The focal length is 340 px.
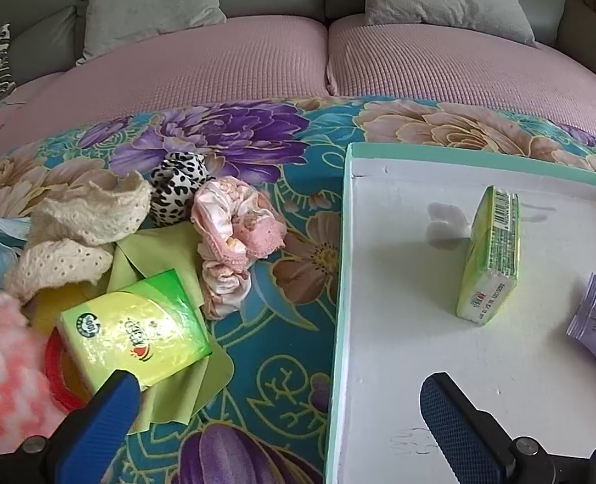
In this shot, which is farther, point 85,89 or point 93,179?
point 85,89

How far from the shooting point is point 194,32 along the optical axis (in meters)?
0.614

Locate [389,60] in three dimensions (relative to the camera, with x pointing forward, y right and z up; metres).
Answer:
(0.445, 0.141, 0.277)

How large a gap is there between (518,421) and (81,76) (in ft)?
2.861

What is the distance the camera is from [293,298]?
194 mm

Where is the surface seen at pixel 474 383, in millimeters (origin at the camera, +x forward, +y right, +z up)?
(148, 94, -72)

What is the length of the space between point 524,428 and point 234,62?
0.545 meters

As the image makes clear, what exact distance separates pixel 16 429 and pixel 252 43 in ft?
2.017

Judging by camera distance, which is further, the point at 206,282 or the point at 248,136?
the point at 248,136

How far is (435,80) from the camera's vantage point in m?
0.403

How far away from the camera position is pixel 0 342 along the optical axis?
0.381 ft

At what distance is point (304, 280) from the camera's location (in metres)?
0.202

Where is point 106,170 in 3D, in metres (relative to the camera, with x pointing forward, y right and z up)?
(0.301, -0.194, 0.077)

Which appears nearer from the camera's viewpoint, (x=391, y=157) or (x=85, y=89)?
(x=391, y=157)

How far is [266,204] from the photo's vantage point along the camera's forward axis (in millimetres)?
237

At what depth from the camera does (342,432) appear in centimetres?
14.0

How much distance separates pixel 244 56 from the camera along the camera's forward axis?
1.565ft

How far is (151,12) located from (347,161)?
0.748 metres

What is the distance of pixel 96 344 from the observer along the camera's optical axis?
11.9cm

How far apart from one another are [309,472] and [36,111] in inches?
29.86

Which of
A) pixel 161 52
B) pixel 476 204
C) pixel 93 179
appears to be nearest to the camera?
pixel 476 204

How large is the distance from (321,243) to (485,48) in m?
0.561

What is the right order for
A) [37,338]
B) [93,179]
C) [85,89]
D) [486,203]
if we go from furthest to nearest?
[85,89], [93,179], [486,203], [37,338]
